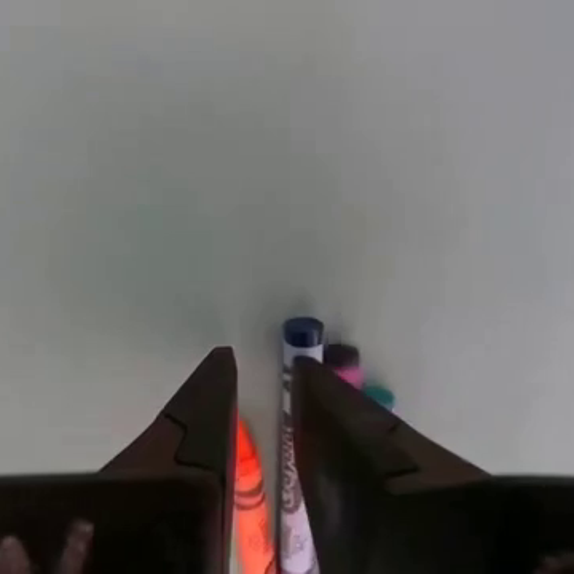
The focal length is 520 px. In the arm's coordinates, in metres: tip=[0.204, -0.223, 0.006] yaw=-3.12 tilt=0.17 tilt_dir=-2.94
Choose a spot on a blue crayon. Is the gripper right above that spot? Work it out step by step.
Blue crayon: at (302, 337)
Where the gripper would land: (252, 345)
Error right in the picture ≈ 0.008 m
Error up in the picture ≈ 0.006 m
Picture right, in the arm's axes = (cos(yaw), sin(yaw)) = (cos(-3.12), sin(-3.12)) = (-1.000, -0.022)
Picture up, in the arm's axes = (-sin(yaw), cos(yaw)) = (0.022, -1.000)
Move = error right × picture right + error up × picture up = 0.008 × (-1.000, -0.022) + 0.006 × (0.022, -1.000) = (-0.008, -0.006) m
New position = tip + move = (0.204, -0.223) + (-0.008, -0.006) = (0.196, -0.229) m
Distance to move = √((-0.008)² + (-0.006)²) = 0.010 m
Lined up (within 0.02 m)? 0.010 < 0.02, so yes
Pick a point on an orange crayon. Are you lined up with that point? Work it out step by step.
Orange crayon: at (247, 488)
Where the gripper would land: (252, 345)
Error right in the picture ≈ -0.003 m
Error up in the picture ≈ -0.036 m
Picture right, in the arm's axes = (cos(yaw), sin(yaw)) = (cos(-3.12), sin(-3.12)) = (-1.000, -0.022)
Picture up, in the arm's axes = (-sin(yaw), cos(yaw)) = (0.022, -1.000)
Move = error right × picture right + error up × picture up = -0.003 × (-1.000, -0.022) + (-0.036) × (0.022, -1.000) = (0.002, 0.036) m
New position = tip + move = (0.204, -0.223) + (0.002, 0.036) = (0.206, -0.187) m
Distance to move = √(0.002² + 0.036²) = 0.036 m
Lined up (within 0.02 m)? 0.036 ≥ 0.02, so no
